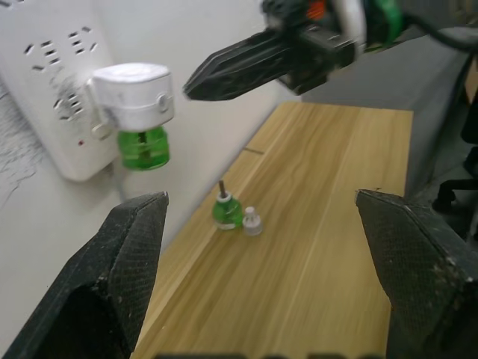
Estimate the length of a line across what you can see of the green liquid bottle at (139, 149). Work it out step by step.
Physical size ~ 4.1 cm
Edge pixels: (121, 152), (168, 146)
Apparent size = sqrt((168 - 121)**2 + (152 - 146)**2) = 47 px
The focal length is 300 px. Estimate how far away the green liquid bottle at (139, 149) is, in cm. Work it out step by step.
Depth = focal length * physical size / apparent size = 300 * 4.1 / 47 = 26.2 cm
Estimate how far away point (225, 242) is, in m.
0.415
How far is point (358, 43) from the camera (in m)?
0.198
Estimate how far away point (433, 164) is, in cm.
102.1
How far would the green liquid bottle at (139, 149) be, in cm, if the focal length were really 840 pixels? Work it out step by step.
Depth = focal length * physical size / apparent size = 840 * 4.1 / 47 = 73.3 cm
